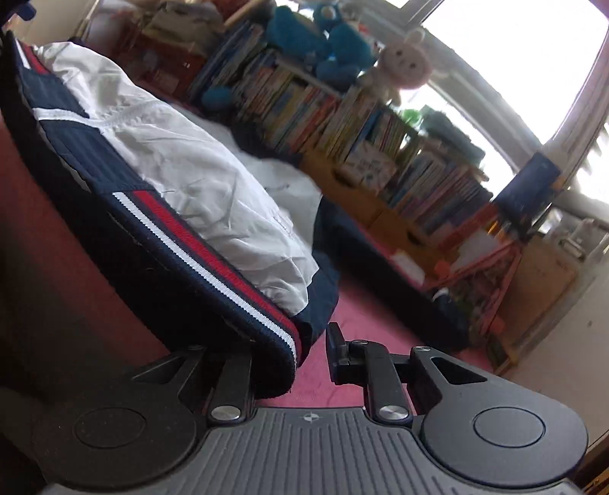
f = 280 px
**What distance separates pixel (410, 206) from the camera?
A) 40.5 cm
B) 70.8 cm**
B

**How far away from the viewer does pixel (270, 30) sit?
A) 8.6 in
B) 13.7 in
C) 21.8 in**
C

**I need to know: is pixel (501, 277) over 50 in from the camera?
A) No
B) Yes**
A

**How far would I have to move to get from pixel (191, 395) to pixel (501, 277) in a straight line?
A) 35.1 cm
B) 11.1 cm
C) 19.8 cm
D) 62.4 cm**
D

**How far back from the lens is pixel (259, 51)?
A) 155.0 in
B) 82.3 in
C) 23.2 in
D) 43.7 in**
C

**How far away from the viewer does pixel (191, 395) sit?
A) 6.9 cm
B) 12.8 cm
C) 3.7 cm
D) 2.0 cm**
A

